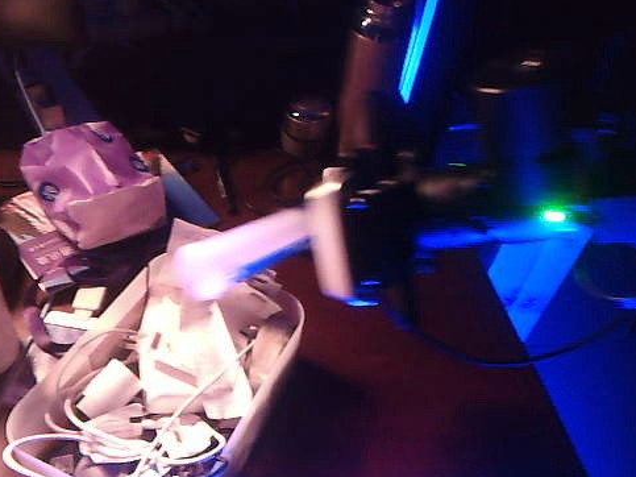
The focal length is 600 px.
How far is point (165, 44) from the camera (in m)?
0.944
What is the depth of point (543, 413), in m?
0.580
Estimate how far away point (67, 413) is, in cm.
45.0
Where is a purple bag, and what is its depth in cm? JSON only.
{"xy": [103, 196], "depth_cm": 59.2}
